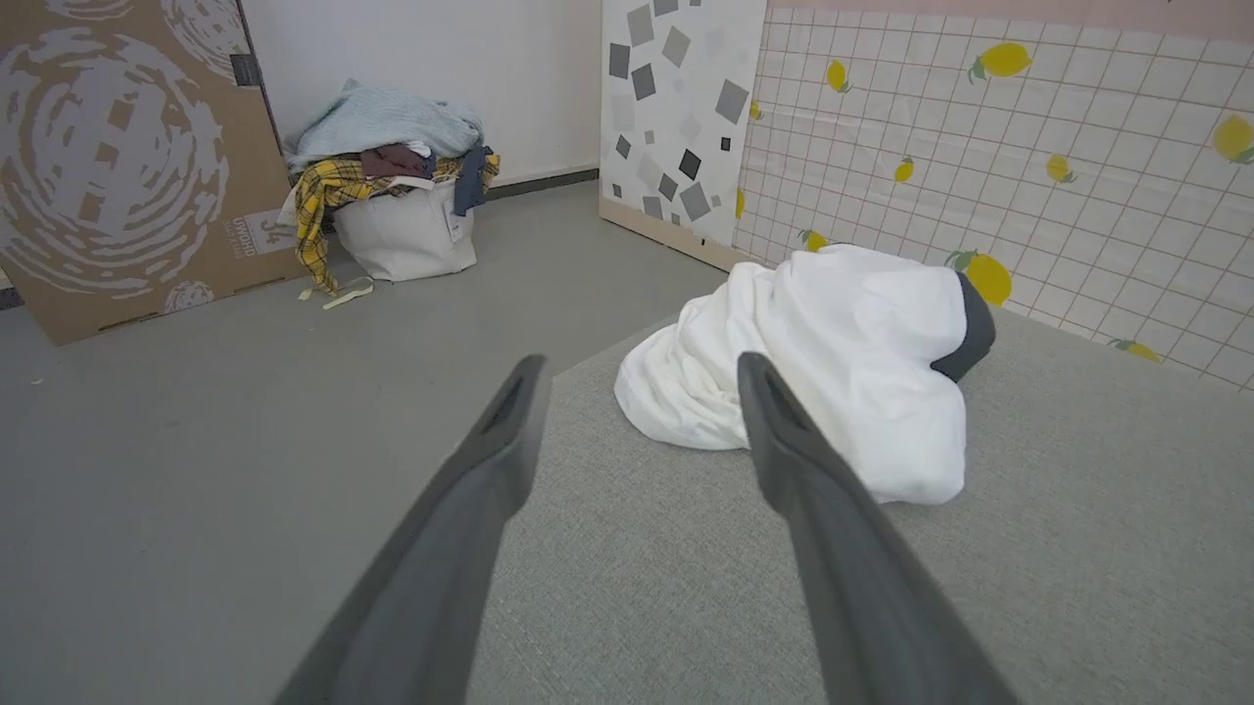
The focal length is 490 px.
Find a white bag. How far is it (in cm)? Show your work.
Pixel: (402, 234)
Opposite edges: (348, 251), (475, 220)
Apparent size = √((475 − 348)² + (251 − 220)²) = 131 px
Actual size ≈ 33.2 cm
Depth = focal length × actual size ÷ apparent size = 490 × 33.2 ÷ 131 = 124.2 cm
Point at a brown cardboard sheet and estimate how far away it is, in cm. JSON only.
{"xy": [117, 166], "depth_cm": 95.0}
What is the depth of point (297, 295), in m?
1.244
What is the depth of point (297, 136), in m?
1.283
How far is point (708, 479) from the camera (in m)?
0.272
